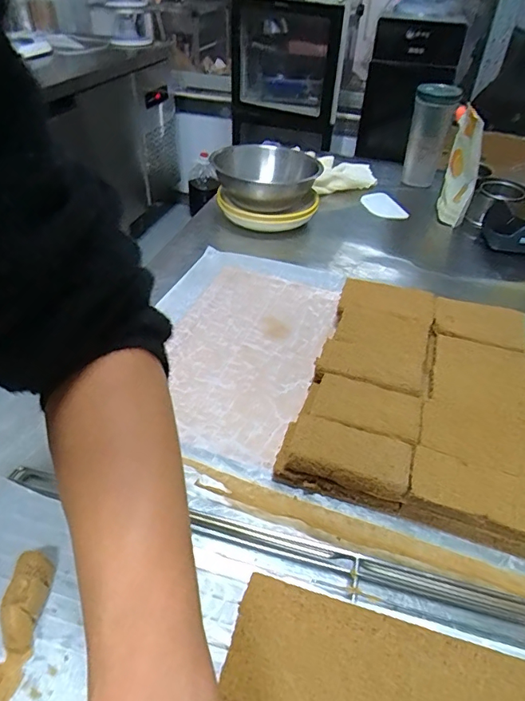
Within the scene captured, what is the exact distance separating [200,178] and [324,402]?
2.287 meters

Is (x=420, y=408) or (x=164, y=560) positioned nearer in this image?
(x=164, y=560)

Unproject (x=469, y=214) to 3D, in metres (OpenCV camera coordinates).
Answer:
(0.380, -0.250, 0.860)

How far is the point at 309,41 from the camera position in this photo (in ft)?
5.877

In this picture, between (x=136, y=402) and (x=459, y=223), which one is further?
(x=459, y=223)

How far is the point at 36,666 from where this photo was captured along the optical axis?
11.91 inches

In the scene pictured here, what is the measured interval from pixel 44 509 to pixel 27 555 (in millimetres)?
50

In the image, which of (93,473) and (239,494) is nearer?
(93,473)

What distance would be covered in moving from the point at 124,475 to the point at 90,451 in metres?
0.023

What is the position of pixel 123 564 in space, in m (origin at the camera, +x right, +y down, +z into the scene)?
(-0.067, 0.102, 0.224)

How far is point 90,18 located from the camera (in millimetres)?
2295

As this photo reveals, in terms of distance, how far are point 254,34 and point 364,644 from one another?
2256 mm

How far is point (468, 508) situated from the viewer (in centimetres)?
38.2

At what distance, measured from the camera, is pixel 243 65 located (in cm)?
197.3

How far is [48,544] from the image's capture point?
36.2 cm

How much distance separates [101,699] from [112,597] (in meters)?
0.038

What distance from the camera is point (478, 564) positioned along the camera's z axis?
385 millimetres

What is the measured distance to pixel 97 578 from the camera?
0.222 metres

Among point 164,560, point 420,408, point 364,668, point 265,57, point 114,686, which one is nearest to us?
point 114,686

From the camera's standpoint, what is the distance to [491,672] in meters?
0.297

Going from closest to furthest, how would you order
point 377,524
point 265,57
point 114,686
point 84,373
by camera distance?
point 114,686
point 84,373
point 377,524
point 265,57

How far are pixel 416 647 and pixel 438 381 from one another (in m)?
0.273

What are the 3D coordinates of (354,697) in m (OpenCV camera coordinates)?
(0.056, 0.211, 0.286)
